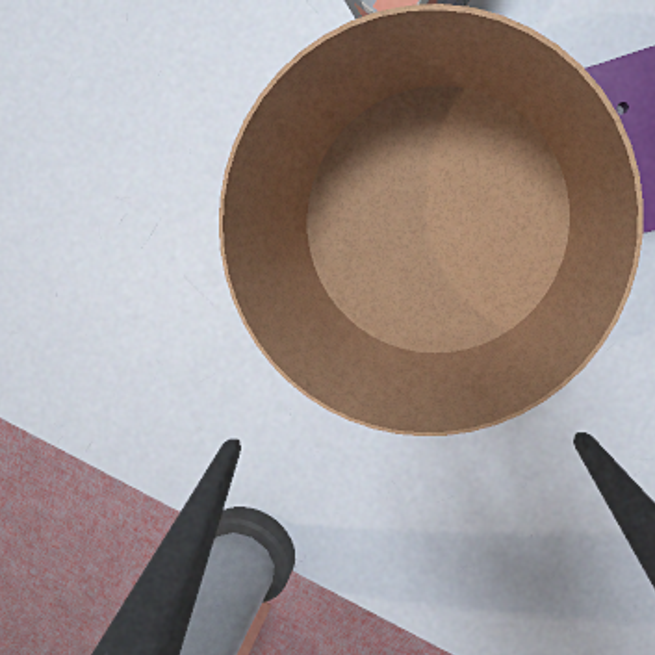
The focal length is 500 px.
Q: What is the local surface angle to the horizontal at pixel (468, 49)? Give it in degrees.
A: 89
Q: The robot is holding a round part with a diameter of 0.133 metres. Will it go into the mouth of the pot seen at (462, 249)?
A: Yes
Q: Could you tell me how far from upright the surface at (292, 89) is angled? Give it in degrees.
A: 1
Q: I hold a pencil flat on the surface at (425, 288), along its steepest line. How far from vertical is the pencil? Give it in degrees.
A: 90
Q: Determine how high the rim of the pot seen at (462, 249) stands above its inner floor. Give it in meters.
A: 0.125
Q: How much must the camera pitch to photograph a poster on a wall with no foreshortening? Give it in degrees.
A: 69
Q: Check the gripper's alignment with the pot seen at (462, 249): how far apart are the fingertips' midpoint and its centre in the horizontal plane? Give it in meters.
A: 0.032
